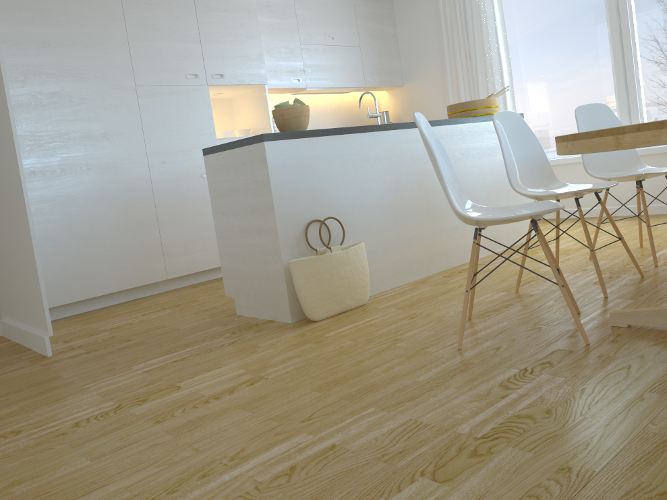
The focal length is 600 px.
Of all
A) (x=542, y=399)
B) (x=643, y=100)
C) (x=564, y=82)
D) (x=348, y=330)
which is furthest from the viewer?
(x=564, y=82)

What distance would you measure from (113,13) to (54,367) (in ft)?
8.69

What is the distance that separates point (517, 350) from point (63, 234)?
3.11 metres

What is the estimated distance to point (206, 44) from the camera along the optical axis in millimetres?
4682

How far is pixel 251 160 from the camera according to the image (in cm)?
300

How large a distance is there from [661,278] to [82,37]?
385cm

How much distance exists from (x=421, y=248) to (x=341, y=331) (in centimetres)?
113

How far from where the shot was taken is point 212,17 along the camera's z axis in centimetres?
471

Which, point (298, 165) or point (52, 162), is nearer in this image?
point (298, 165)

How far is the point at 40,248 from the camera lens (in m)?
3.90

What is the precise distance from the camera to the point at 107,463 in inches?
67.0

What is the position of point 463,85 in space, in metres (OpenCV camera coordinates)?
(1.30, -1.64, 5.88)

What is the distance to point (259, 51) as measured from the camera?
5022 mm

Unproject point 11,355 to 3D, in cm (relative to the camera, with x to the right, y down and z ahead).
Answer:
(-170, 56, 319)

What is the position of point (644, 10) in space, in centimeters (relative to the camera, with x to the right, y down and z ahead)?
(249, -192, 469)

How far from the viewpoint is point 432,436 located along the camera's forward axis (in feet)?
5.19

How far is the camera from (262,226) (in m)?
3.04

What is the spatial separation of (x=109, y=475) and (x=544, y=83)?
504 centimetres

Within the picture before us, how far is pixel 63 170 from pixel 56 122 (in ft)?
1.07

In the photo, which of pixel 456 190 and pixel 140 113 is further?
pixel 140 113

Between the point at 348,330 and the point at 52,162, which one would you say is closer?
the point at 348,330

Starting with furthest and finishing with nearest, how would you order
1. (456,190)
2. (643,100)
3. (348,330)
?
(643,100) → (348,330) → (456,190)

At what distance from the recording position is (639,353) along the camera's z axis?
194 centimetres
